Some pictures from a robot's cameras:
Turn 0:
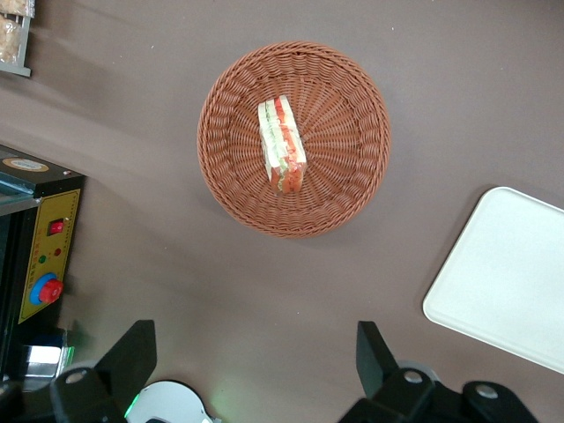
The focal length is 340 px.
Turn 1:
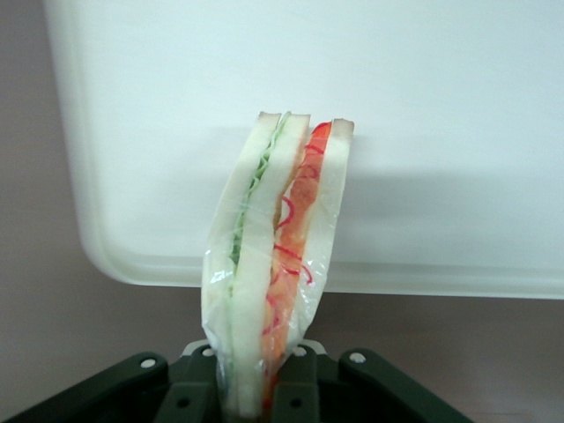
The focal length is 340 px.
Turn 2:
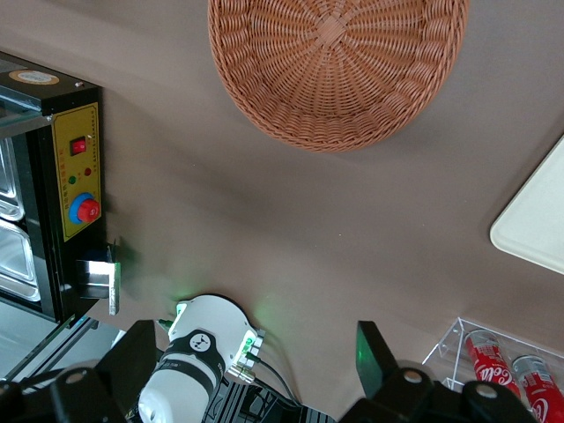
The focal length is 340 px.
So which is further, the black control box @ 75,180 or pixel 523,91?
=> The black control box @ 75,180.
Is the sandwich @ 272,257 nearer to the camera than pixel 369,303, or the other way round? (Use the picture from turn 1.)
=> The sandwich @ 272,257.
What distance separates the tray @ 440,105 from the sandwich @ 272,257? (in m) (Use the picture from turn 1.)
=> Approximately 0.157m.
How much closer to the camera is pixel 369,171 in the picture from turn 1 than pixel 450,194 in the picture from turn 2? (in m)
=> 0.282m.
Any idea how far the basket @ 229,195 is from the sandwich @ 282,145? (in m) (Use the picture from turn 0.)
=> Approximately 0.140m.
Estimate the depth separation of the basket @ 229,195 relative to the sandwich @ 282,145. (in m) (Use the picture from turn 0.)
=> Approximately 0.093m.
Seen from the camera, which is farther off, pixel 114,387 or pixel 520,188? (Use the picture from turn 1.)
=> Pixel 520,188.
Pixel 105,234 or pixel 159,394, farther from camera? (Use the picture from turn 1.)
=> Pixel 105,234.
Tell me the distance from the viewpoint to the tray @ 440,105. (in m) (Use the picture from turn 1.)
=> Approximately 0.207m.
